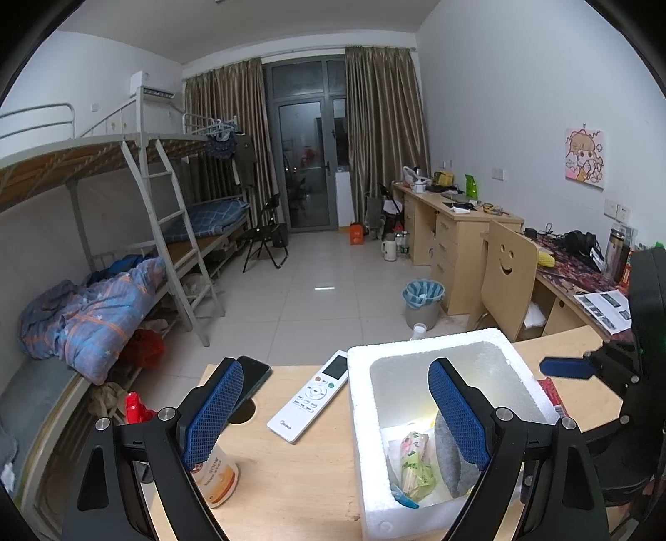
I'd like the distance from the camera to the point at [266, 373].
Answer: 0.42 meters
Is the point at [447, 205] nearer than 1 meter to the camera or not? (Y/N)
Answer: N
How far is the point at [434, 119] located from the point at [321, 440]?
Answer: 3.46 meters
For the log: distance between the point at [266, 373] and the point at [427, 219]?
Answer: 2.21 meters
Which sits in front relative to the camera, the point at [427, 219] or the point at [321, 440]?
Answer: the point at [321, 440]
